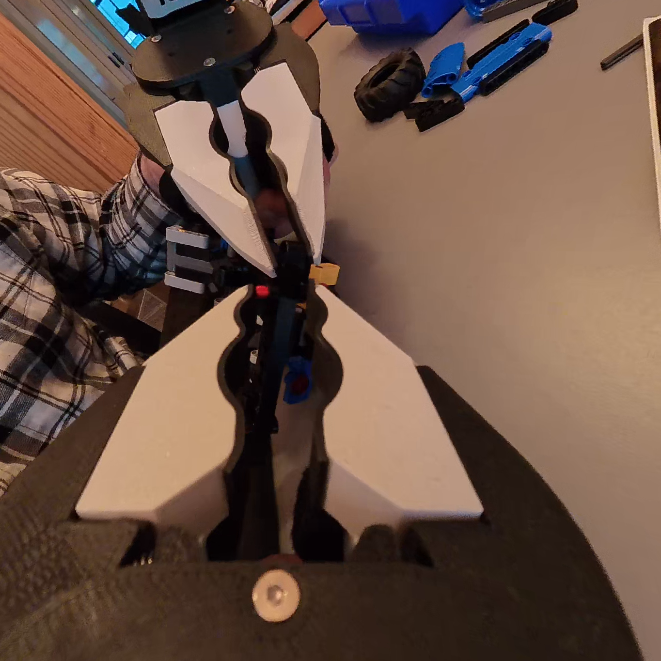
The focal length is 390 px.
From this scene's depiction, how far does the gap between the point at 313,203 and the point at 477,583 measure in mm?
124

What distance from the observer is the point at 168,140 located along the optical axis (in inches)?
6.32

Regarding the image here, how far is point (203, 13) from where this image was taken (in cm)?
19.3

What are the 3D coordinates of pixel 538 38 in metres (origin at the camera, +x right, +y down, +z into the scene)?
(0.124, -0.180, 0.256)

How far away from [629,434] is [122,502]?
142 mm

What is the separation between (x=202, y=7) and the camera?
193mm

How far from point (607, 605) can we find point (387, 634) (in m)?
0.032

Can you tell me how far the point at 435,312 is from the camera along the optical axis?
197 mm

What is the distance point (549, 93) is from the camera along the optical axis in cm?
23.3

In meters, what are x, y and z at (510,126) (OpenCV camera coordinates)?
(0.100, -0.118, 0.238)

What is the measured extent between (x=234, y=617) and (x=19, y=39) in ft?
2.851

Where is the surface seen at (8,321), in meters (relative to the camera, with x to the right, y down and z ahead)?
(-0.225, -0.006, 0.243)

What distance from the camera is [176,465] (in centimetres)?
6.7

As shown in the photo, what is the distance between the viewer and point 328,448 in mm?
74

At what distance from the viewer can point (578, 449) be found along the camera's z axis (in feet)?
0.448

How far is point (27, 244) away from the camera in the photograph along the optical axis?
28.7 centimetres
